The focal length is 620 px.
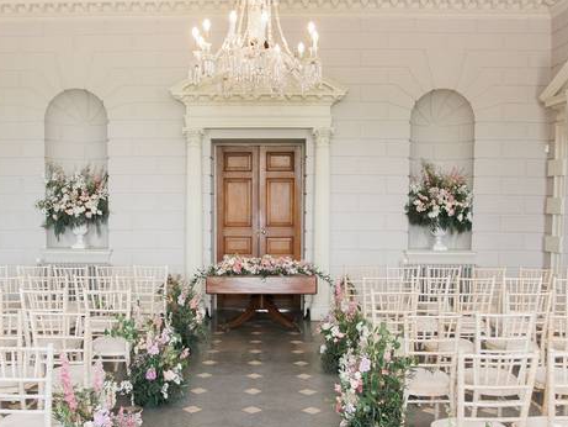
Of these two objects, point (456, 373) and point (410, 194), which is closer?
point (456, 373)

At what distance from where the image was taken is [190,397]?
5.15 meters

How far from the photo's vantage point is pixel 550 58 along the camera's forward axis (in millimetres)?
8834

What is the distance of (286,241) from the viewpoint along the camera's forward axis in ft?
31.4

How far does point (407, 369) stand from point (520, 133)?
5.83 meters

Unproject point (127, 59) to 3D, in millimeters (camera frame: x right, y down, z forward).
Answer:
(-2240, -2174, 8939)

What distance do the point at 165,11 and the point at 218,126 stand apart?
175cm

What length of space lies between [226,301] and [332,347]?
150 inches

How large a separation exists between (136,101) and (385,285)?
450cm

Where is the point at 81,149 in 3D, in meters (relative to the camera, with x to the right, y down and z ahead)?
(-3.11, -0.96, 9.52)

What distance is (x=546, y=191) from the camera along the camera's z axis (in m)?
8.82

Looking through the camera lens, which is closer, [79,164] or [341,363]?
[341,363]

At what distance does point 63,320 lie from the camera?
4.10 m

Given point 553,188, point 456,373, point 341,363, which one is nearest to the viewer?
point 456,373

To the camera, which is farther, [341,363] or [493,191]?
[493,191]

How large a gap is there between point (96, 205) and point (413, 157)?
15.5 feet

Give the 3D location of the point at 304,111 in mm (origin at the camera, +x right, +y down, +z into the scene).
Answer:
(286, -1410, 8834)

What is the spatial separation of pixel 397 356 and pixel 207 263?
5.37 metres

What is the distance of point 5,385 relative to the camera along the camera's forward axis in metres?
4.15

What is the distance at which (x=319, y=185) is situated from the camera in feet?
29.1

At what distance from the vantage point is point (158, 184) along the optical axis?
8970 millimetres

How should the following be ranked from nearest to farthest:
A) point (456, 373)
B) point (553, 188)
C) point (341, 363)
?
point (456, 373) → point (341, 363) → point (553, 188)

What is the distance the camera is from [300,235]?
9.50 m
